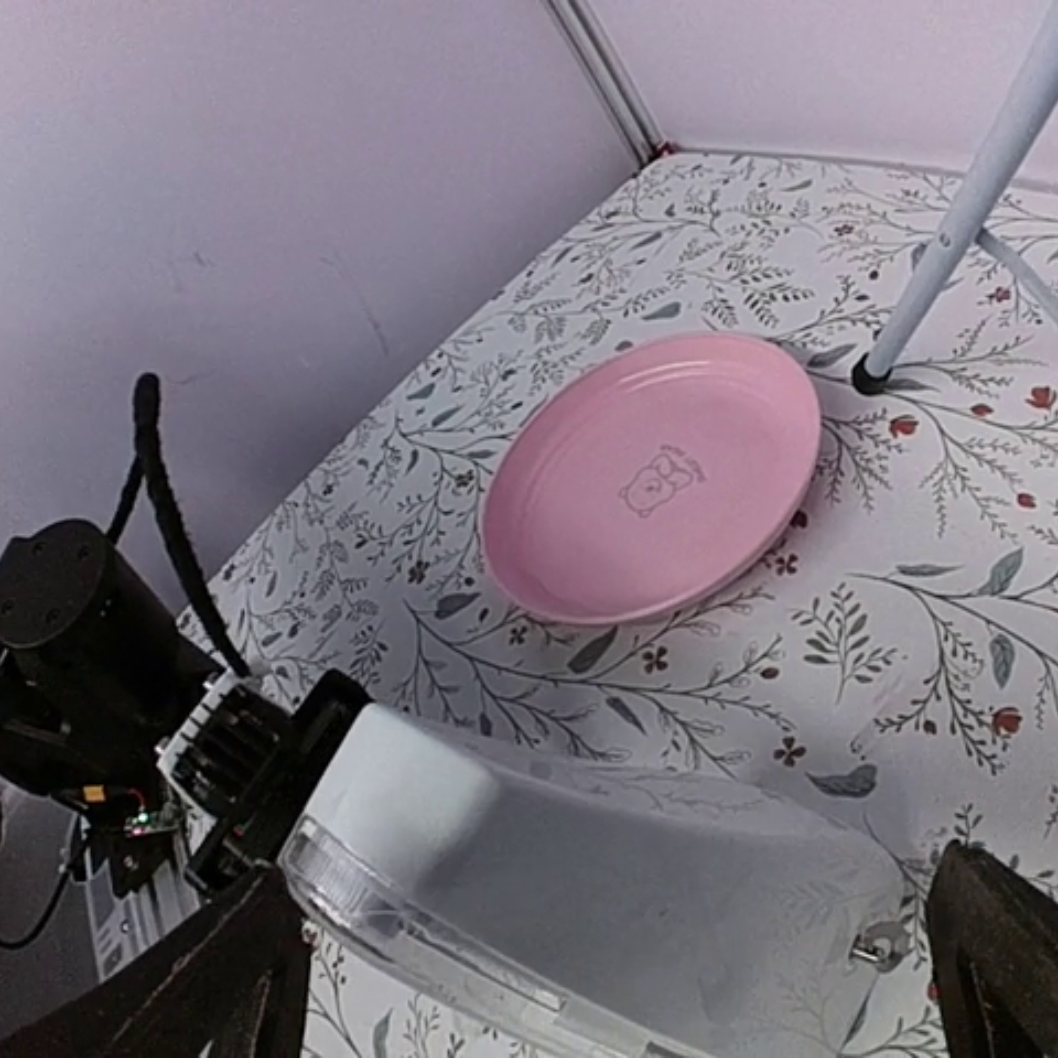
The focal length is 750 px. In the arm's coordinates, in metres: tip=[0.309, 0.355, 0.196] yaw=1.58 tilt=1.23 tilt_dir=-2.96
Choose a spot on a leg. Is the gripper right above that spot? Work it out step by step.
Leg: at (981, 186)
Going straight down, the gripper lands at: (845, 994)
Gap right in the image ≈ 0.119 m
Gap up in the image ≈ 0.183 m
Image right, in the arm's axes = (cos(yaw), sin(yaw)) = (cos(1.58), sin(1.58)) = (-0.009, 1.000)
Image up, in the arm's axes = (-sin(yaw), cos(yaw)) = (-1.000, -0.009)
Move = gap right × image right + gap up × image up = 0.119 × (-0.009, 1.000) + 0.183 × (-1.000, -0.009) = (-0.184, 0.117) m
Target = tip + move = (0.309, 0.355) + (-0.184, 0.117) = (0.125, 0.472) m
Distance to move = √((-0.184)² + 0.117²) = 0.218 m
Lined up (within 0.02 m)? 0.218 ≥ 0.02, so no
